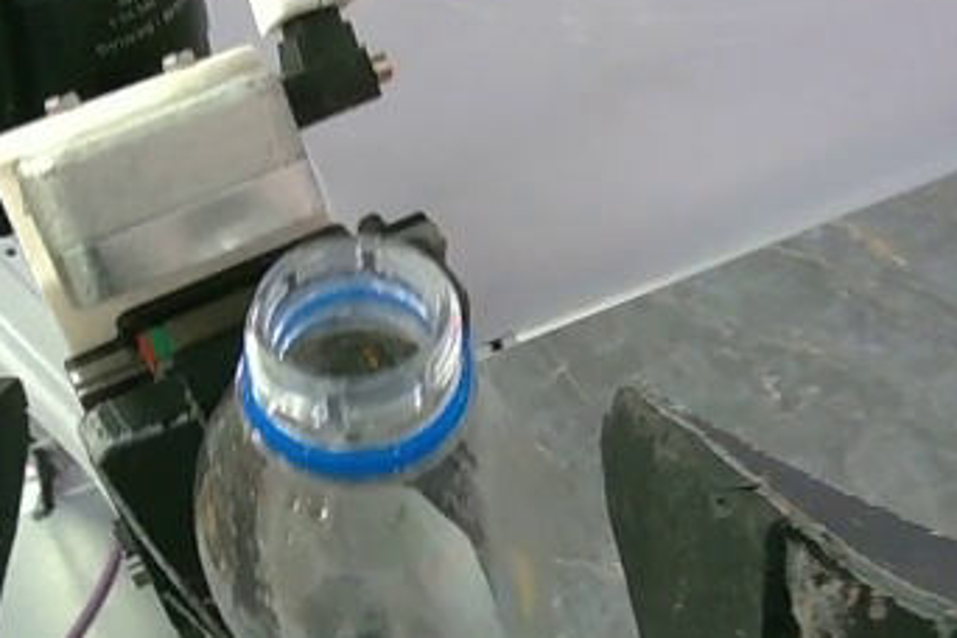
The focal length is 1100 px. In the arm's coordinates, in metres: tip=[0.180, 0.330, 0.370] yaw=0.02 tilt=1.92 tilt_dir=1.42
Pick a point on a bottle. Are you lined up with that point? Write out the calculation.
Bottle: at (367, 479)
Going straight down, the gripper lands at: (312, 404)
Error right in the image ≈ 0.007 m
Error up in the image ≈ -0.016 m
Image right, in the arm's axes = (cos(yaw), sin(yaw)) = (cos(0.02), sin(0.02)) = (1.000, 0.020)
Image up, in the arm's axes = (-sin(yaw), cos(yaw)) = (-0.020, 1.000)
Move = error right × image right + error up × image up = 0.007 × (1.000, 0.020) + (-0.016) × (-0.020, 1.000) = (0.007, -0.016) m
New position = tip + move = (0.180, 0.330) + (0.007, -0.016) = (0.187, 0.314) m
Length of the move = √(0.007² + (-0.016)²) = 0.017 m
Lined up (within 0.02 m)? 0.017 < 0.02, so yes
